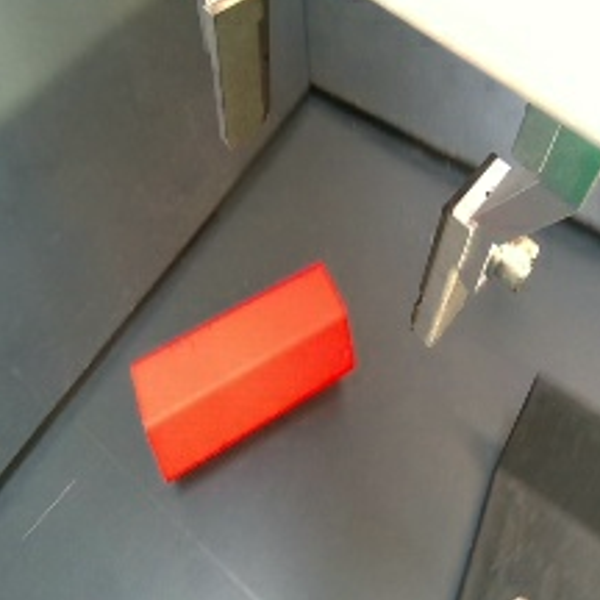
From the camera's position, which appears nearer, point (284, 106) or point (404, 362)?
point (404, 362)

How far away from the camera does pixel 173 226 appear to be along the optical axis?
0.900 ft

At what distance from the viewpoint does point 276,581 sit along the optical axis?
20.2cm

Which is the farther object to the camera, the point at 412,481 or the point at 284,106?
the point at 284,106

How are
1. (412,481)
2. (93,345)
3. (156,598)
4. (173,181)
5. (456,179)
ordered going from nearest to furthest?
(156,598) → (412,481) → (93,345) → (173,181) → (456,179)

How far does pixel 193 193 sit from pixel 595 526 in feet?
0.850

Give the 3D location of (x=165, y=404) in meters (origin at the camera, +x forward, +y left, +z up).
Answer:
(0.192, 0.059, -0.034)

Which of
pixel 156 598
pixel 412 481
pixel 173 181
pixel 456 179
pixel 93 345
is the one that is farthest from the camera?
pixel 456 179

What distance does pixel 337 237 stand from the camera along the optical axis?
0.954 feet

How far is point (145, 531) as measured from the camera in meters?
0.212

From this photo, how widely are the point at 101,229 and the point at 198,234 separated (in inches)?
2.52

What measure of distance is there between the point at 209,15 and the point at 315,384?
134 mm

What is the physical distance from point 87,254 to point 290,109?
6.77 inches

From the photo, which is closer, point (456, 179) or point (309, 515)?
point (309, 515)

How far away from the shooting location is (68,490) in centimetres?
22.0

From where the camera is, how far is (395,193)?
12.14 inches

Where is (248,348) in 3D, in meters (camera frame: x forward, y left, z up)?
(0.204, 0.024, -0.017)

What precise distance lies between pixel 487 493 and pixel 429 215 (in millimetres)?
142

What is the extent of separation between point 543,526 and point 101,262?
25.1 centimetres

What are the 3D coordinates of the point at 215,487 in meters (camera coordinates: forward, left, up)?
(0.221, 0.043, -0.071)

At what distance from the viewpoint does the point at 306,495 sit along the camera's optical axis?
21.9 centimetres

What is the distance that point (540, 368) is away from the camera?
24.8cm

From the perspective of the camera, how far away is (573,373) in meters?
0.247
